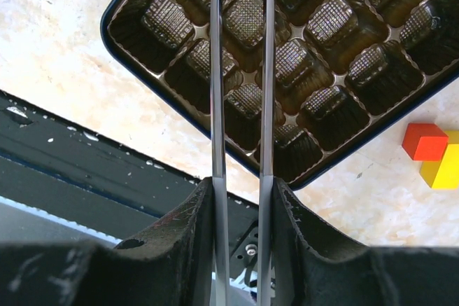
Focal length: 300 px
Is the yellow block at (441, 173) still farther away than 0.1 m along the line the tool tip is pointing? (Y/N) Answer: N
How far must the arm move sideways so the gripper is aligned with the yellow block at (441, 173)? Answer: right 0.177 m
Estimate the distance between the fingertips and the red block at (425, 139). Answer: around 0.187 m
